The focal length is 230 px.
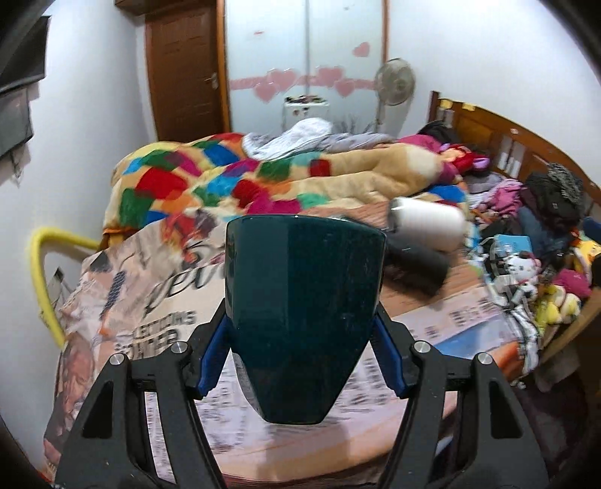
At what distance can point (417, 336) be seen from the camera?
26.6 cm

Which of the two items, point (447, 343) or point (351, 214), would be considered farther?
point (351, 214)

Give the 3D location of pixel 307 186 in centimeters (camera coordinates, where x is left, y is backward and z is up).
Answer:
(-2.3, -70.5, 17.3)

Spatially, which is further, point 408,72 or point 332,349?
point 408,72

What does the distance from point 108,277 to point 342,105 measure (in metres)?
2.201

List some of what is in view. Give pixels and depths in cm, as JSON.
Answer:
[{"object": "dark teal cup", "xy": [304, 309], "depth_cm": 7.6}]

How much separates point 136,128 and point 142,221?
6.786 feet

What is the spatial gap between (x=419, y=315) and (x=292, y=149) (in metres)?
0.767

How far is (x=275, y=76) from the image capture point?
1617 mm

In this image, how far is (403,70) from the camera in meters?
1.300

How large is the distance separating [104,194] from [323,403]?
1906 millimetres

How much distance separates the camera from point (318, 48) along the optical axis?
149.8cm

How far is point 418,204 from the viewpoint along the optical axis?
1.130ft

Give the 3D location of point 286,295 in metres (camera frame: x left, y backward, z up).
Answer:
(0.005, -0.075, -0.017)

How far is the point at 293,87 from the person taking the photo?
1720 millimetres

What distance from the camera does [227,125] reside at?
177.9 centimetres

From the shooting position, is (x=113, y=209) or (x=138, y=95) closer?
(x=113, y=209)

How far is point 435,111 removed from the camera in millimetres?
1270
